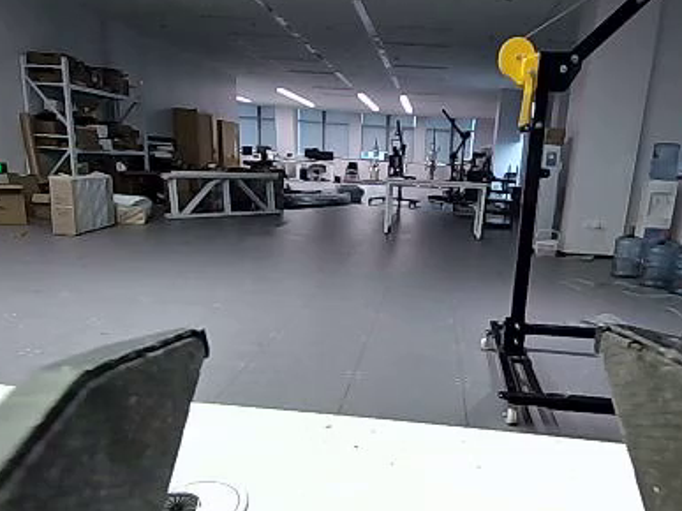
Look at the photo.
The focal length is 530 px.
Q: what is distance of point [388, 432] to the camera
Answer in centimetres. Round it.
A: 41 cm
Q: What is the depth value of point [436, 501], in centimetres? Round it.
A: 33 cm
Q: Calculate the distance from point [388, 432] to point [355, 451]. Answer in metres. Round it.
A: 0.04 m
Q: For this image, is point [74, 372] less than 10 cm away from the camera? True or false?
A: true
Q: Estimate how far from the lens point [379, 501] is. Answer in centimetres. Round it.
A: 33 cm
